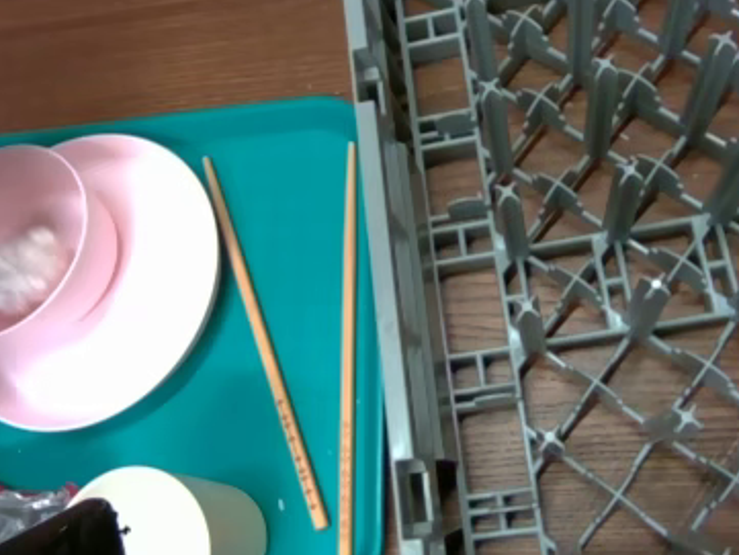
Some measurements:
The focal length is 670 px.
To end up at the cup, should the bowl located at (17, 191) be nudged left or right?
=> right
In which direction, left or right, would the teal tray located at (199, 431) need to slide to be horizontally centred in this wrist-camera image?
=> right
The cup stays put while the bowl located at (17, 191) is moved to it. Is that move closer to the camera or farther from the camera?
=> closer
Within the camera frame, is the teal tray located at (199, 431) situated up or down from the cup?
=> up
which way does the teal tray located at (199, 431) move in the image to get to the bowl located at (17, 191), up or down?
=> up
